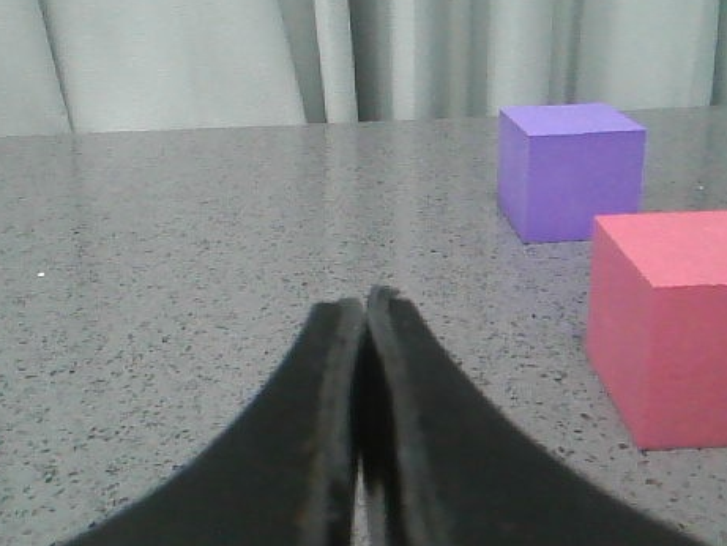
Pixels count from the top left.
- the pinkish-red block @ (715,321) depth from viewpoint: 23.6 centimetres.
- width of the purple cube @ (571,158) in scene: 7.9 centimetres.
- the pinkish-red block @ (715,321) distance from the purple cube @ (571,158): 16.6 centimetres.
